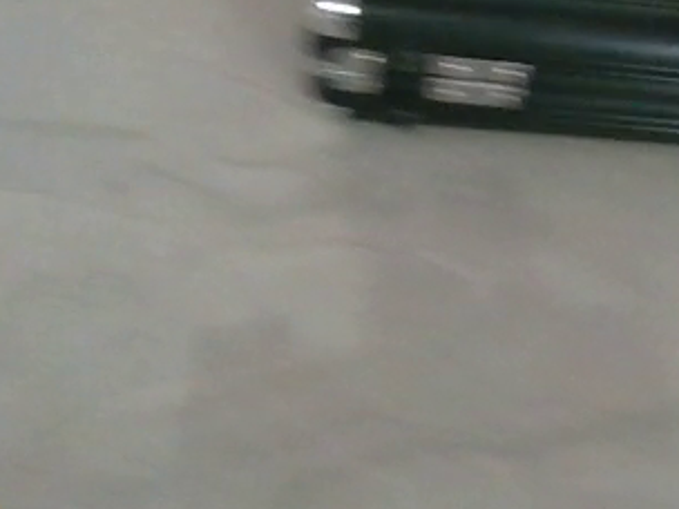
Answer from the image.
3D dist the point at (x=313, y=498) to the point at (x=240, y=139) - 152 mm
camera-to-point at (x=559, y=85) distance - 331 mm
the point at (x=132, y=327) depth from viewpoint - 312 mm
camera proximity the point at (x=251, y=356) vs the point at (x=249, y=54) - the point at (x=251, y=356)
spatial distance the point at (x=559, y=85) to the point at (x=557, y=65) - 10 mm
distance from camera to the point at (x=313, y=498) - 279 mm
